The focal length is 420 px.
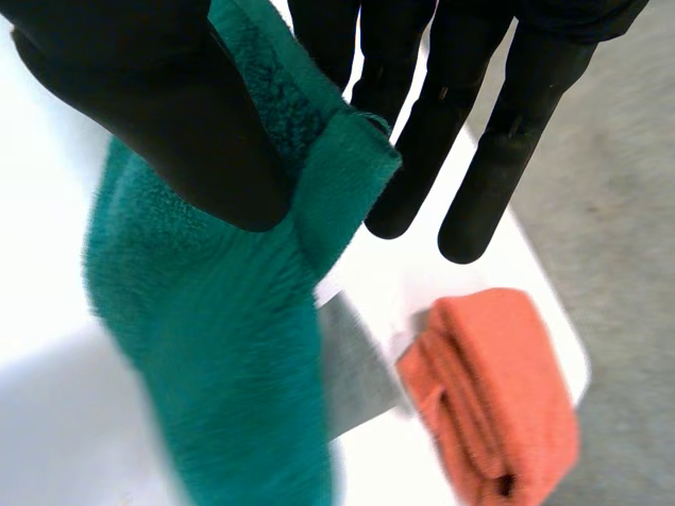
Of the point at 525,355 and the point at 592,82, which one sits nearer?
the point at 525,355

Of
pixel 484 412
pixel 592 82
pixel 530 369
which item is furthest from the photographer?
pixel 592 82

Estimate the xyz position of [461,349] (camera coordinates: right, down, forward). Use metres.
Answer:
(0.112, 0.087, 0.378)

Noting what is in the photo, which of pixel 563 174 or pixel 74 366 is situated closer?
pixel 74 366

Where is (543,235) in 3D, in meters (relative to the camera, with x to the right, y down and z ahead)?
(0.332, -0.028, 0.675)

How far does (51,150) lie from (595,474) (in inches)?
35.70

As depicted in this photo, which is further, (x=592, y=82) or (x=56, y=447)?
(x=592, y=82)

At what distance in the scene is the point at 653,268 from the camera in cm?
58.8

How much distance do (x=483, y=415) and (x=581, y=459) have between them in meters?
0.538

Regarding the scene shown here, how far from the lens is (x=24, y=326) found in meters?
0.237

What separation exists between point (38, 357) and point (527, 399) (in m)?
0.385

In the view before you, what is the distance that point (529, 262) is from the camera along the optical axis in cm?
66.8

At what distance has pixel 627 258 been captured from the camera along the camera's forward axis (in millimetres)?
605

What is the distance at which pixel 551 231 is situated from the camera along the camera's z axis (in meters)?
0.666

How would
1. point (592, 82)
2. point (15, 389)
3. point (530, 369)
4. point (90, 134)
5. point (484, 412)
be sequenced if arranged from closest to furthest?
point (15, 389), point (90, 134), point (484, 412), point (530, 369), point (592, 82)

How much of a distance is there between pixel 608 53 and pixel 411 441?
553 millimetres

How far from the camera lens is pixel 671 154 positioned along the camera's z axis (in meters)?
0.539

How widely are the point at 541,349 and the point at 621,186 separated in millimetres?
284

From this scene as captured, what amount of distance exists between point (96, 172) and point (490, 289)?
413 millimetres

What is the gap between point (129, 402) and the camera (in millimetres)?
255

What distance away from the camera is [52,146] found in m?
0.282

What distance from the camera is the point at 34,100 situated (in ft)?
0.939

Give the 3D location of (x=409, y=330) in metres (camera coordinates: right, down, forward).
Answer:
(0.074, 0.079, 0.430)
